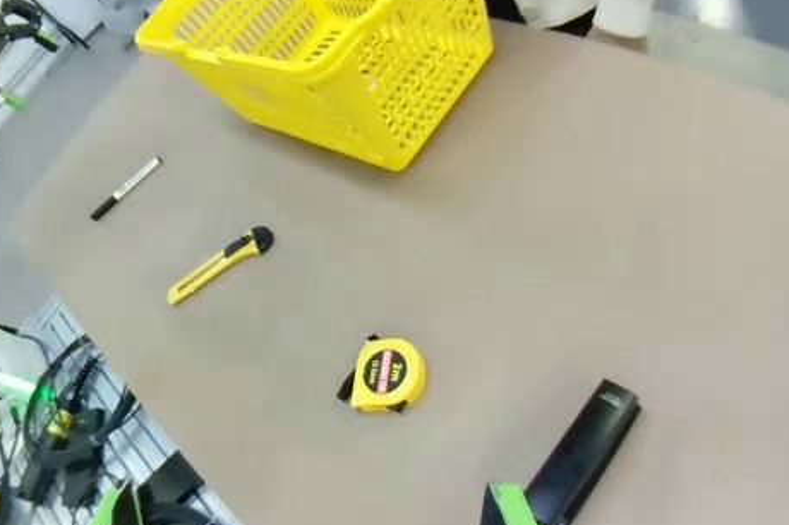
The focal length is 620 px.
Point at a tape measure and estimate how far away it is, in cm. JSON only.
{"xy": [385, 380], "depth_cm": 49.8}
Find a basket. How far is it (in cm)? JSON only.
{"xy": [350, 48], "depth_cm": 45.5}
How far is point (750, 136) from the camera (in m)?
0.432
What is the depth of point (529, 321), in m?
0.478
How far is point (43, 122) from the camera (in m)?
3.644
